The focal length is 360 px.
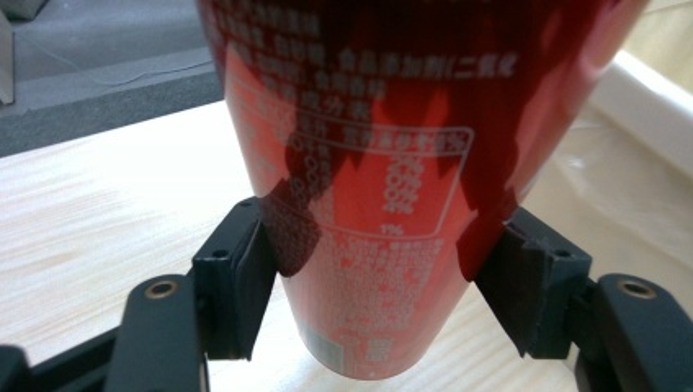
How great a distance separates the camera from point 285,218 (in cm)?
6.5

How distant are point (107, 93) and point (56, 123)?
198mm

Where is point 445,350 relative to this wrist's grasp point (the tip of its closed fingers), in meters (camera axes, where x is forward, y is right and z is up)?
(0.091, 0.047, -0.083)

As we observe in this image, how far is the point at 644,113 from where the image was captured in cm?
11.8

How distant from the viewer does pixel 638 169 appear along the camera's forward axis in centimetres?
12.6

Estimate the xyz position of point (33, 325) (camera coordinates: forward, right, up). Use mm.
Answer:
(193, -171, -72)

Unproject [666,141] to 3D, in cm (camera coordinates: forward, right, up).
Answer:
(11.6, 10.6, 1.8)

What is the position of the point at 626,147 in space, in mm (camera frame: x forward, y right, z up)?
(127, 102, 17)

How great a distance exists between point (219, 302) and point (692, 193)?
0.15 m

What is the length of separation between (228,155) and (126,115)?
3.893 feet

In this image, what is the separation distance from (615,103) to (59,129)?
1484mm

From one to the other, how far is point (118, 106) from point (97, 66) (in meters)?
0.29

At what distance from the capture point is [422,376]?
19.4 centimetres

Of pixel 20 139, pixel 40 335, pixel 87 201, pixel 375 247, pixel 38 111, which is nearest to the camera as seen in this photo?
pixel 375 247

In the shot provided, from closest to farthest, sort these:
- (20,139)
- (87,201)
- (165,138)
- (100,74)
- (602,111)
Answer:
(602,111), (87,201), (165,138), (20,139), (100,74)

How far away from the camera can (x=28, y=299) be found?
7.94 inches

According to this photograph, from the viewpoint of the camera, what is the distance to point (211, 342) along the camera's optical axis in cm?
7.3

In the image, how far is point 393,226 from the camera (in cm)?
5.6

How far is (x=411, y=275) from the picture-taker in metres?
0.07

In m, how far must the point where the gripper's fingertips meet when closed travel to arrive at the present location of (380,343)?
0.04

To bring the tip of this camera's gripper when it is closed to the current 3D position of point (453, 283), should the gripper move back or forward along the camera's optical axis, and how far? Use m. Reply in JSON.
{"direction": "back", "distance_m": 0.037}

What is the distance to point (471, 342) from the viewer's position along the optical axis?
0.21 metres

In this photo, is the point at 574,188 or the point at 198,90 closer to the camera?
the point at 574,188

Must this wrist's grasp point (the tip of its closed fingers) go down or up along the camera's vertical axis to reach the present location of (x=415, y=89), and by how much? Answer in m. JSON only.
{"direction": "up", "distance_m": 0.019}

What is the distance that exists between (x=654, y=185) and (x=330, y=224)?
0.13 metres

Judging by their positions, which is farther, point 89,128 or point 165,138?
point 89,128

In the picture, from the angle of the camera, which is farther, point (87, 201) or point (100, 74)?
point (100, 74)
